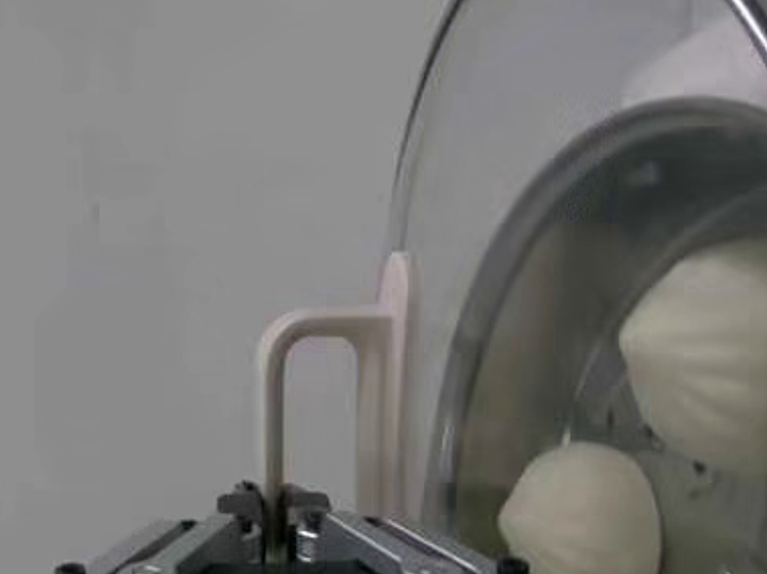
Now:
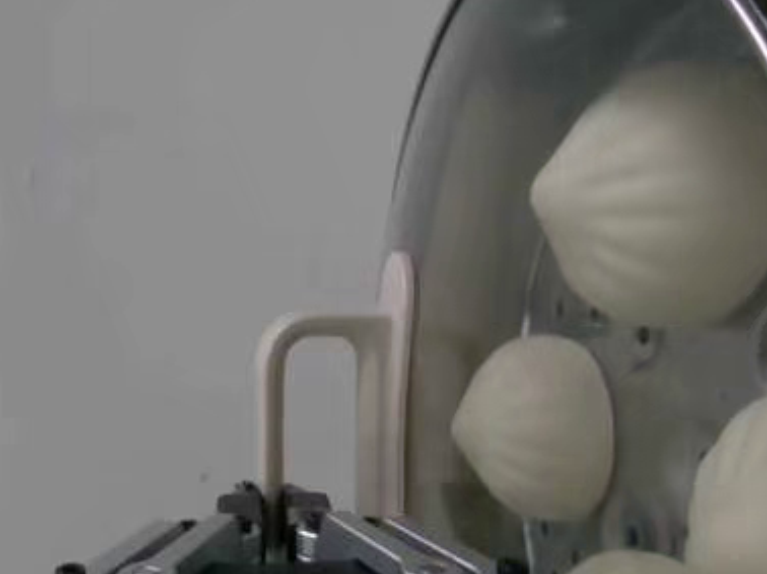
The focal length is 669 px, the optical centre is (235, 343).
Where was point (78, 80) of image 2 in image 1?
[153, 120]
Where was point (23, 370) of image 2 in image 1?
[64, 392]
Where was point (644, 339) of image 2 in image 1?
[700, 468]
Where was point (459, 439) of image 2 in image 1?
[508, 531]
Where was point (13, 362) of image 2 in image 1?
[55, 383]
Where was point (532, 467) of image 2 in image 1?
[579, 571]
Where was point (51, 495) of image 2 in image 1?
[76, 517]
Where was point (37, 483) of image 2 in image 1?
[64, 504]
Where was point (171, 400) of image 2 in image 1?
[204, 439]
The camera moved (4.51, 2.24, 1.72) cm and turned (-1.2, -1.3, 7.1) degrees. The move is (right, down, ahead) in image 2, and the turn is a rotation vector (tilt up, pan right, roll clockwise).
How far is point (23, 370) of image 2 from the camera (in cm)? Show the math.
In image 1: (64, 392)
Lens distortion: small
Corrected for the turn = (64, 392) rotated by (1.2, 1.3, -7.1) degrees = (87, 397)
Shift in x = 87 - 23 = 64 px
Pixels from centre = 87 - 235 = -148 px
Depth = (focal length * move right - pixels from centre * move ahead) / shift = (669 * 4.51 - (-148) * 1.72) / 64 = (3017.19 - (-254.56)) / 64 = 3271.75 / 64 = 51.1 cm
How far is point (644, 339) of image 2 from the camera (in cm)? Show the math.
In image 1: (700, 468)
Lens distortion: small
Corrected for the turn = (700, 468) rotated by (1.2, 1.3, -7.1) degrees = (733, 395)
Shift in x = 733 - 644 = 89 px
Pixels from centre = 733 - 235 = 498 px
Depth = (focal length * move right - pixels from centre * move ahead) / shift = (669 * 4.51 - 498 * 1.72) / 89 = (3017.19 - 856.56) / 89 = 2160.63 / 89 = 24.3 cm
